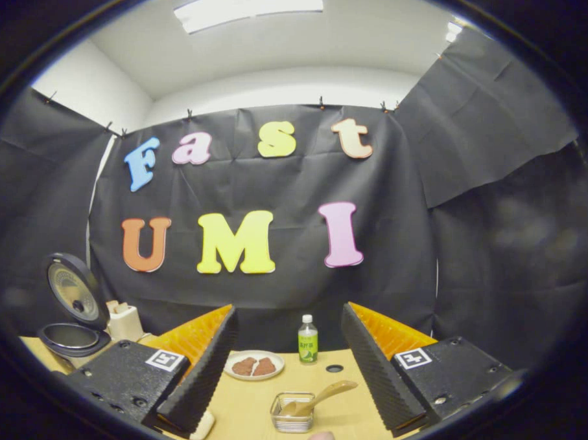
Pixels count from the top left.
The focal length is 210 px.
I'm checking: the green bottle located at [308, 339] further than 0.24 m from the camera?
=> yes
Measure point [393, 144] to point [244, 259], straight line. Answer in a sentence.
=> They're about 1.014 m apart.
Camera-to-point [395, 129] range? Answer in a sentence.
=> The camera is 1.002 m from point [395, 129].
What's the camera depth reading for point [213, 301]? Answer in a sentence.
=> It's 0.765 m away.
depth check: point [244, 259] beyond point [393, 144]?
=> no
